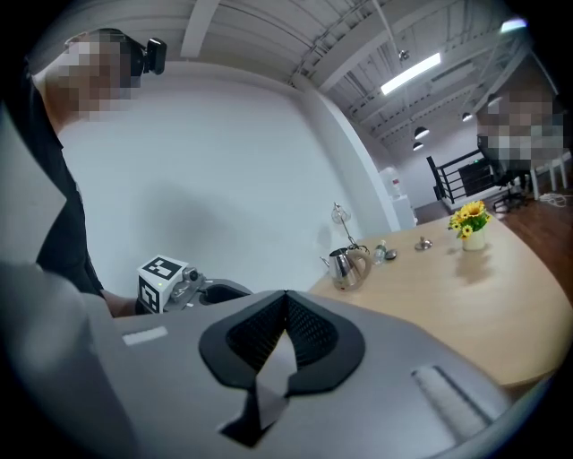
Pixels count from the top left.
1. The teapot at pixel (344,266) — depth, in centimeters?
approximately 58.2 cm
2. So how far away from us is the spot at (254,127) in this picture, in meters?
approximately 0.834 m
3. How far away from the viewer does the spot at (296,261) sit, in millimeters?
approximately 738 mm
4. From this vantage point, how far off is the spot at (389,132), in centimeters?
approximately 341.3 cm
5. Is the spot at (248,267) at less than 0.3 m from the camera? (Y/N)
N
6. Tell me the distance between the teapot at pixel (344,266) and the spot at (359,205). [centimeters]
approximately 94.8 cm
